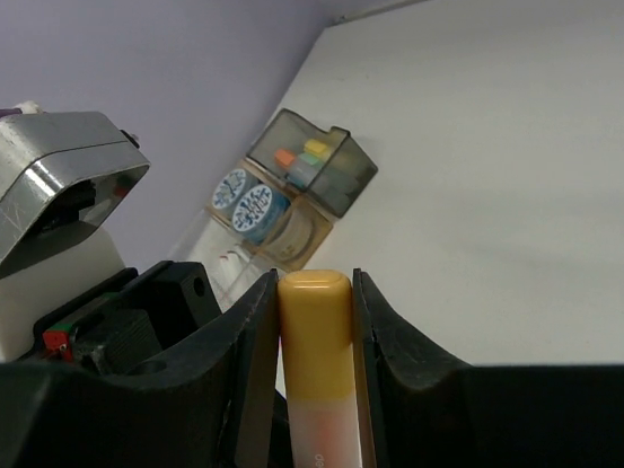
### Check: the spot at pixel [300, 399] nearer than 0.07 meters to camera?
No

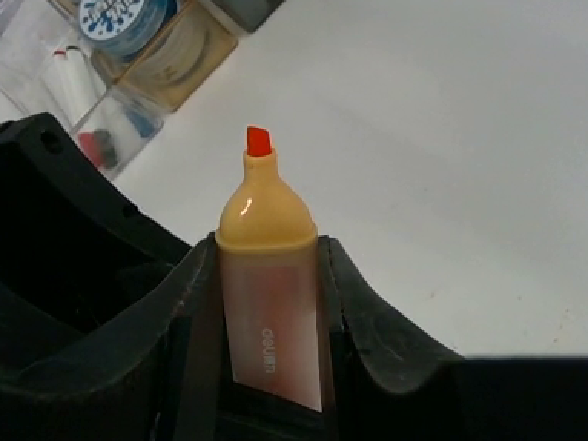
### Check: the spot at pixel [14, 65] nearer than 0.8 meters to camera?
Yes

